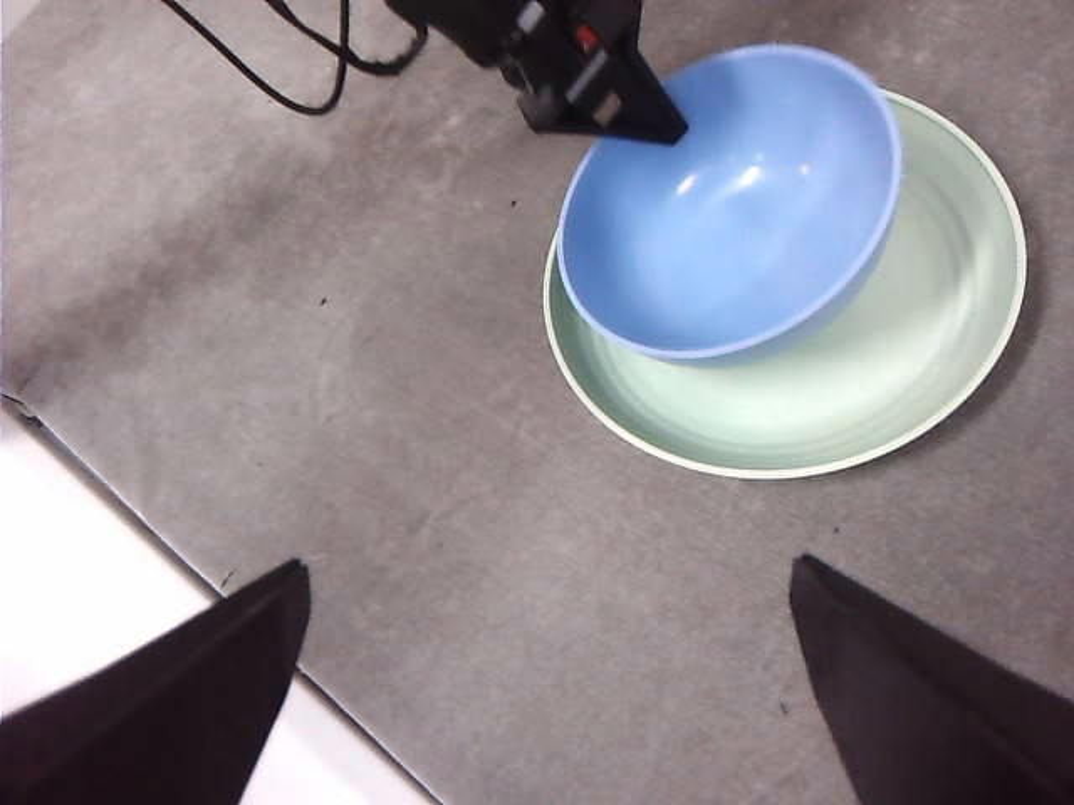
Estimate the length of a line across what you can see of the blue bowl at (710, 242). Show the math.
Actual span ≈ 14.1 cm
Edges: (598, 329), (875, 88)
Span in pixels = √((875 - 598)² + (329 - 88)²) = 367 px
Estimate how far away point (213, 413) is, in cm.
42.3
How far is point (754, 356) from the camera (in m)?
0.291
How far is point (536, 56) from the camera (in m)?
0.299
